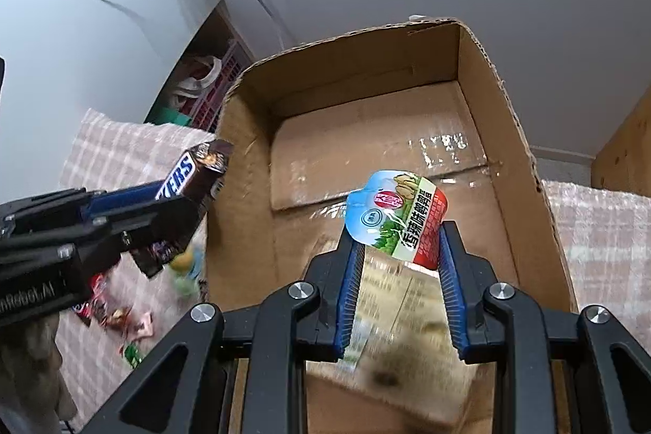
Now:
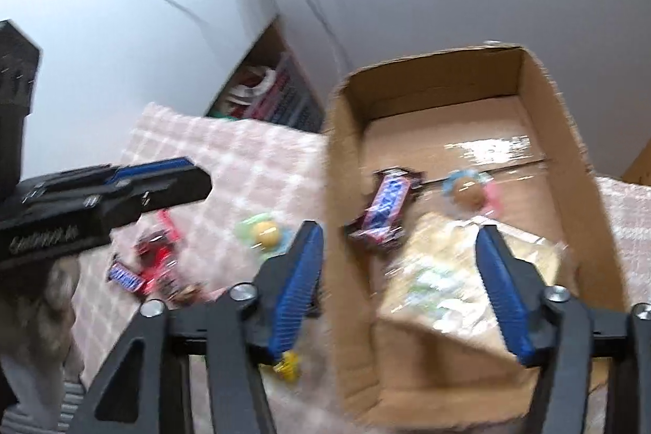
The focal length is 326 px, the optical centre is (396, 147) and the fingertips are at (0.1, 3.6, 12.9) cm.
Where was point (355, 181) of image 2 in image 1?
[262, 196]
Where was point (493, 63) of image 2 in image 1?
[422, 43]
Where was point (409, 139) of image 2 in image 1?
[326, 141]
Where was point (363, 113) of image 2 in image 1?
[270, 112]
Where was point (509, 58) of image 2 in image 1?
[443, 36]
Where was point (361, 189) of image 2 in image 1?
[270, 204]
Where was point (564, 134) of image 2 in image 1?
[509, 131]
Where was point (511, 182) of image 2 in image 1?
[446, 192]
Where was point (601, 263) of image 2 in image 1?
[551, 292]
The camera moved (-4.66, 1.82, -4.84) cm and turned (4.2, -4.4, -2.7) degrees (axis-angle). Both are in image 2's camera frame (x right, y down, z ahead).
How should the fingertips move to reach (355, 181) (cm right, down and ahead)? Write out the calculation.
Match in image 1: (262, 196)
Lens distortion: too large to triangulate
Depth by eye ≈ 26.1 cm
Right of the camera = (x - centre x) · depth / focal length = (355 - 396) · 26.1 / 326 = -3.3 cm
Down from the camera = (y - centre y) · depth / focal length = (181 - 147) · 26.1 / 326 = 2.7 cm
From the fingertips = (right, down, depth) - fingertips = (-3.3, 2.7, 26.1) - (0.1, 3.6, 12.9) = (-3.4, -0.9, 13.2) cm
Between the fingers? no
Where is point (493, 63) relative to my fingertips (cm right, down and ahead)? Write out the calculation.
Match in image 1: (422, 43)
Lens distortion: too large to triangulate
Depth by eye ≈ 26.5 cm
Right of the camera ≈ 8.4 cm
Down from the camera ≈ -7.2 cm
From the fingertips = (right, down, depth) - fingertips = (8.4, -7.2, 26.5) - (0.1, 3.6, 12.9) = (8.3, -10.8, 13.6) cm
Between the fingers? no
